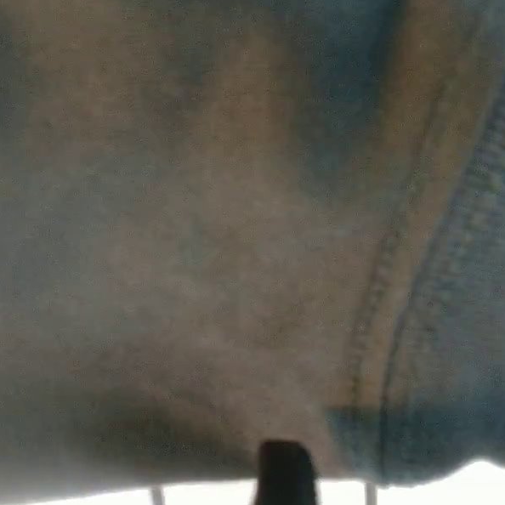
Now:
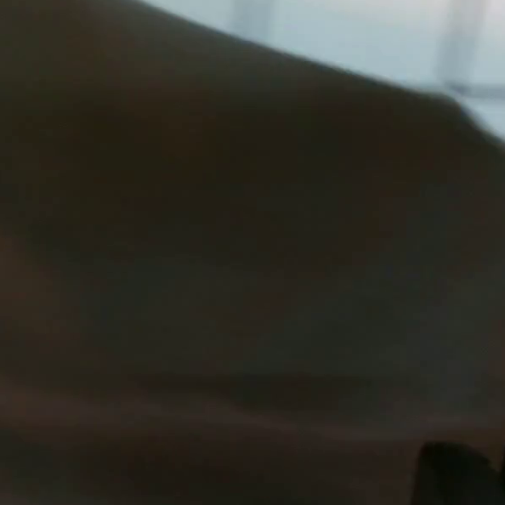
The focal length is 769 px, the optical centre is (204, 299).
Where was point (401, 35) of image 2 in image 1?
out of view
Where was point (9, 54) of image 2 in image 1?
out of view
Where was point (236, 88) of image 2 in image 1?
out of view
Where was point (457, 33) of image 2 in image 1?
out of view
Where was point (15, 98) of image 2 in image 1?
out of view
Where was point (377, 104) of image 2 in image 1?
out of view
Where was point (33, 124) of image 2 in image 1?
out of view
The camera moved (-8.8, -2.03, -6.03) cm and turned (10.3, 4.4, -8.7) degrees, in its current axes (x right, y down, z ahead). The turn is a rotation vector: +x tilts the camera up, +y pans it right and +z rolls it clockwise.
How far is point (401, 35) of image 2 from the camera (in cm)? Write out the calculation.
In image 1: out of view, so can't triangulate
Estimated depth ≈ 17.0 cm
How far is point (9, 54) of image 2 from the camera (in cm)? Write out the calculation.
In image 1: out of view, so can't triangulate
Estimated depth ≈ 16.5 cm
